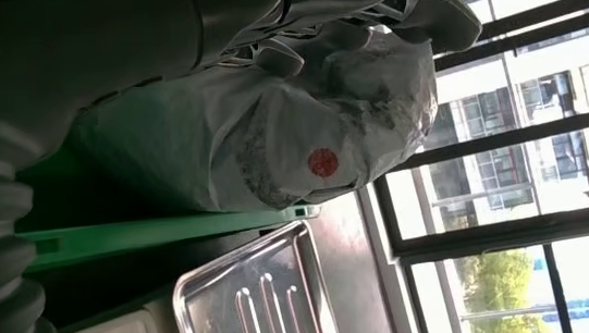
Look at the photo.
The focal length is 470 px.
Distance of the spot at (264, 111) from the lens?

roughly 13.3 inches

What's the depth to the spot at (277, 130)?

roughly 13.1 inches

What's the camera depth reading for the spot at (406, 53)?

roughly 13.1 inches

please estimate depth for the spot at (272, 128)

roughly 13.2 inches

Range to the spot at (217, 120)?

roughly 13.5 inches

